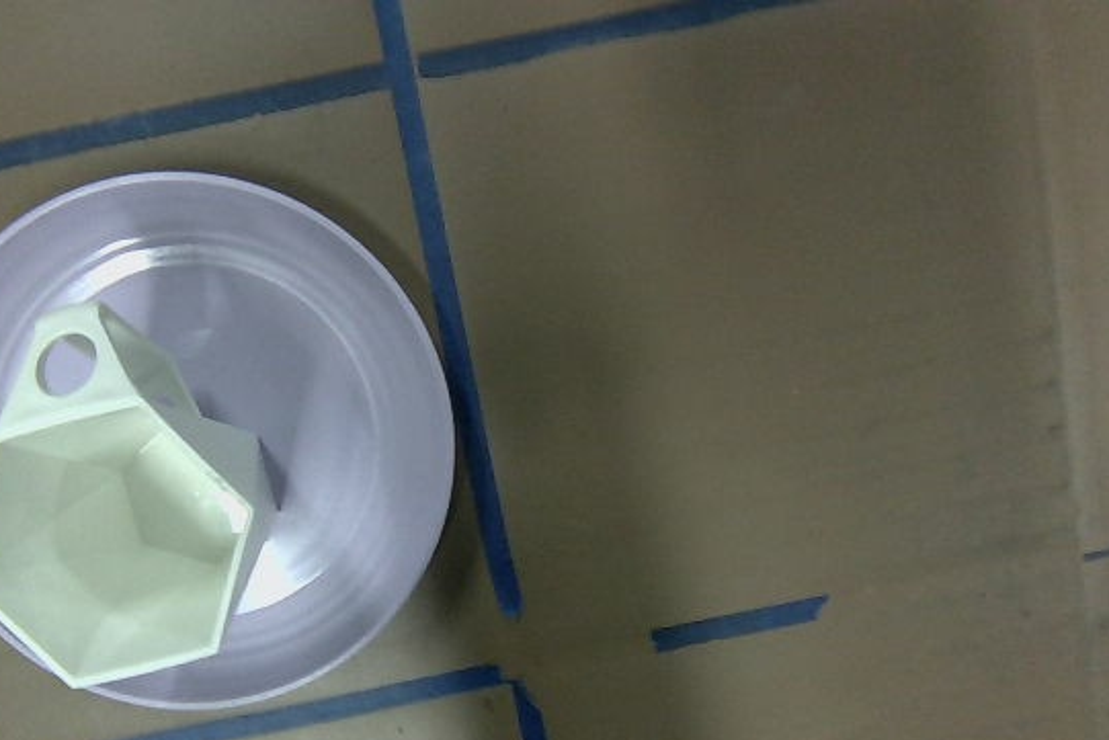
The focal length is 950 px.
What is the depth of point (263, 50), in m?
0.35
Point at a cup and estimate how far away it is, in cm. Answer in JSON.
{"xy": [115, 525], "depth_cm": 36.4}
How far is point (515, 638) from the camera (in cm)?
39.4
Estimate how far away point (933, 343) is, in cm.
37.9
